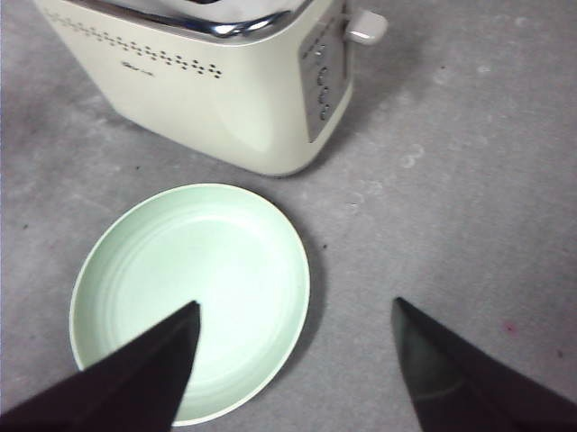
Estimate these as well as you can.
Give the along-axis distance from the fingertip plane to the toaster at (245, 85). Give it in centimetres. 18.5
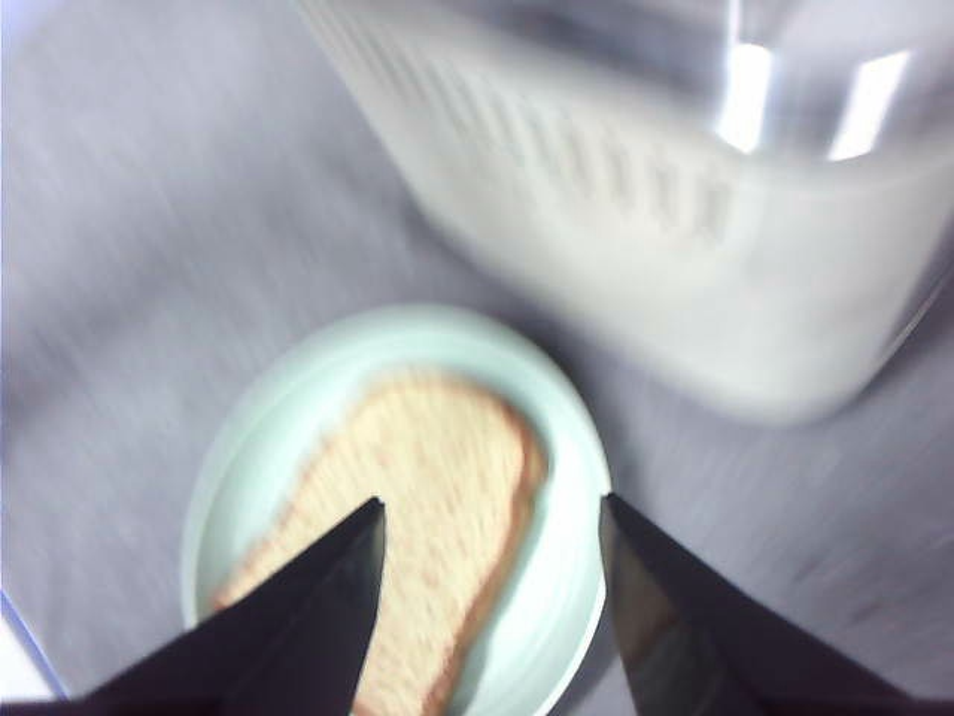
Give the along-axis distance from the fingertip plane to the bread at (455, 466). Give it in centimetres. 15.8
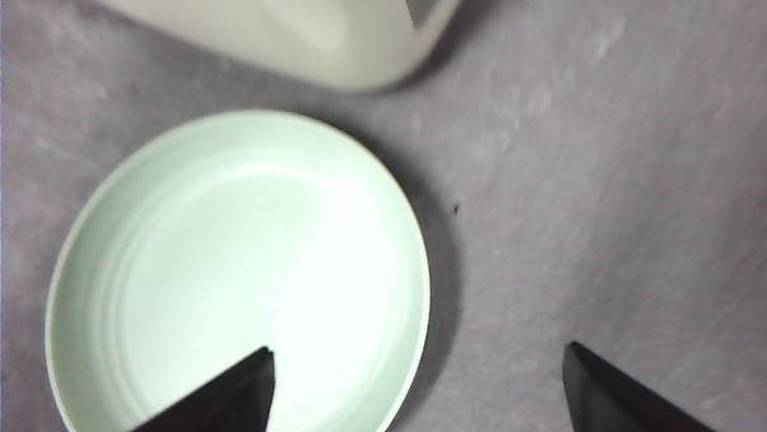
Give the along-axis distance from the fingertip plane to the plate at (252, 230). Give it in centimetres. 18.8
